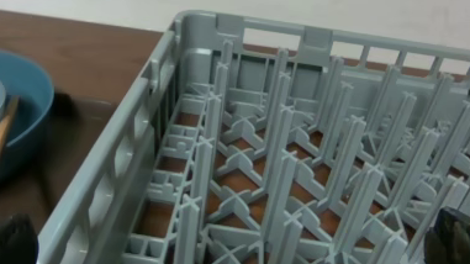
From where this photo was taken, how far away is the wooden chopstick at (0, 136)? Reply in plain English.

The wooden chopstick at (0, 136) sits about 28.2 cm away.

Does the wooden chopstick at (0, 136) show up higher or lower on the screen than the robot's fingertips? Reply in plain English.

In the 2D image, the wooden chopstick at (0, 136) appears higher than the robot's fingertips.

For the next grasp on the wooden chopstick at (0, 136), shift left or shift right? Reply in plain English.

Left, I think.

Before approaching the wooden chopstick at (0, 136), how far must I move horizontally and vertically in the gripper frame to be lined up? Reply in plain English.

To center the wooden chopstick at (0, 136) on the tool axis, the gripper moves 16.1 cm left and 7.1 cm down.

